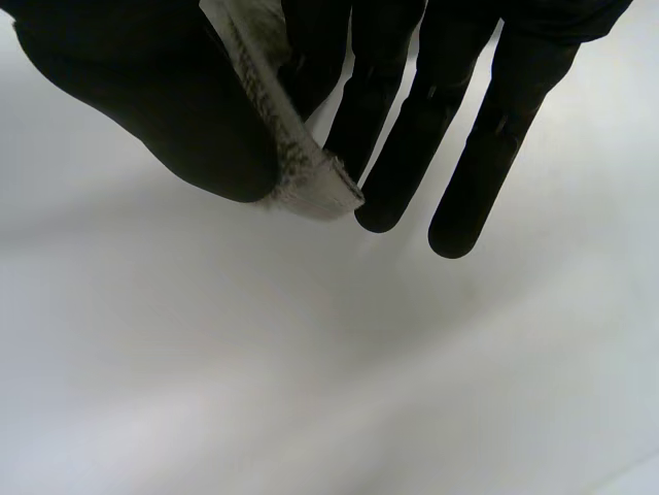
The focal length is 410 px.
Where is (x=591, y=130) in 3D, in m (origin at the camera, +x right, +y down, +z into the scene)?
(0.148, -0.063, 0.224)

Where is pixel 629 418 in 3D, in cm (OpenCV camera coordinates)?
(17.2, 9.9, 22.8)

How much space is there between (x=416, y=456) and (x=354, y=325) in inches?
3.04

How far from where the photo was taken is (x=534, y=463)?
0.722ft

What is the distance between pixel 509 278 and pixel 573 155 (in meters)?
0.078

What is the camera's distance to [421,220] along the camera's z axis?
0.203m

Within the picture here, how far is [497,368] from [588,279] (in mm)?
72

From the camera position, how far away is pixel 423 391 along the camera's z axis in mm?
208

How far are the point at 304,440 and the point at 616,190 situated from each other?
21.7 centimetres

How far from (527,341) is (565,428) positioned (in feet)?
0.180

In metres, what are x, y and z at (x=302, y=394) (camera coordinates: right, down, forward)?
(-0.012, 0.073, 0.198)

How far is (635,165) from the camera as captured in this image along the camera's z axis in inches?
9.00

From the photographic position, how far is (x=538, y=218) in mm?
218

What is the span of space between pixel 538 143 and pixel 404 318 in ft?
0.389

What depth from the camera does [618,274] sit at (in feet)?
0.741

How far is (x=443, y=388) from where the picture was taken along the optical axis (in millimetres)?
210

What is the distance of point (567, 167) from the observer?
221 millimetres

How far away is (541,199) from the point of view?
218mm
